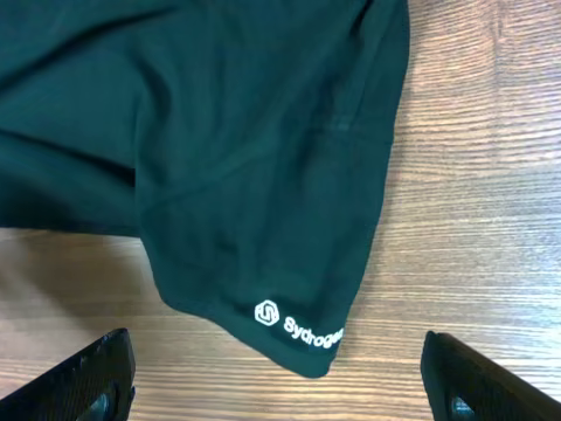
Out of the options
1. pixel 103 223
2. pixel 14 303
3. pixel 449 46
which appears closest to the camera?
pixel 449 46

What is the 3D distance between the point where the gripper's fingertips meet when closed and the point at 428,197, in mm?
164

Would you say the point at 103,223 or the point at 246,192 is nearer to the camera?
the point at 246,192

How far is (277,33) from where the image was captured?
231 mm

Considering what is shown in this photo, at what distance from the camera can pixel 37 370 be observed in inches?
14.56

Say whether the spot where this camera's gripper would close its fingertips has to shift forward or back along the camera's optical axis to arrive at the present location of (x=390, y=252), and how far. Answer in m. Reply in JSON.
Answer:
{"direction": "forward", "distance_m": 0.146}

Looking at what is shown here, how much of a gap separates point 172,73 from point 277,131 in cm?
8.4

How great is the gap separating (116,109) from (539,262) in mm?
296

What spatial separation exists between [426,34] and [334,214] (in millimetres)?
116

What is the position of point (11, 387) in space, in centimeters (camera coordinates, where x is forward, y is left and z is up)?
(38.8, 27.6, -18.1)

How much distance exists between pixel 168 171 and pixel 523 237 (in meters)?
0.233

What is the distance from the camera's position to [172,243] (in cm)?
28.8

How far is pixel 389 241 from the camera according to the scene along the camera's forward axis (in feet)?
0.787

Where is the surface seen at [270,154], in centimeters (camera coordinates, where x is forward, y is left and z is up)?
(25.0, 0.6, 3.6)

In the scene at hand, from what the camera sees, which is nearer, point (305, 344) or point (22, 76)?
point (305, 344)

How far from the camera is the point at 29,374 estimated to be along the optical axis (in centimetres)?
37.5

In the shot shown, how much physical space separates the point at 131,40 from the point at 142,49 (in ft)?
0.033

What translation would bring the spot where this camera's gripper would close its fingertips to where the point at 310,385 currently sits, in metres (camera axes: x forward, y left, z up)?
(0.187, -0.021, -0.096)

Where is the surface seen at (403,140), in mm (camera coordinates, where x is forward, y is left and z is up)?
(224, -73, 41)

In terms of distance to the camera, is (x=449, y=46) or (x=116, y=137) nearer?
(x=449, y=46)

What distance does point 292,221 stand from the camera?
25.3 centimetres

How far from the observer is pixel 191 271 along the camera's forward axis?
11.29 inches

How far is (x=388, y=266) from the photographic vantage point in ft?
0.799

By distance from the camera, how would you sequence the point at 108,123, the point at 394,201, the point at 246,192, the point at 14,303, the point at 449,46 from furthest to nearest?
1. the point at 14,303
2. the point at 108,123
3. the point at 246,192
4. the point at 394,201
5. the point at 449,46

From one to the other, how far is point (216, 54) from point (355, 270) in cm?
16.7

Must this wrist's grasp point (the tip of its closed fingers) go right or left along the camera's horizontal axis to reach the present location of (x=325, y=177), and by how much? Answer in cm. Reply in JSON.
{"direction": "right", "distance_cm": 2.8}

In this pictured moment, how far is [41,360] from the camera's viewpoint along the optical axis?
1.199 ft
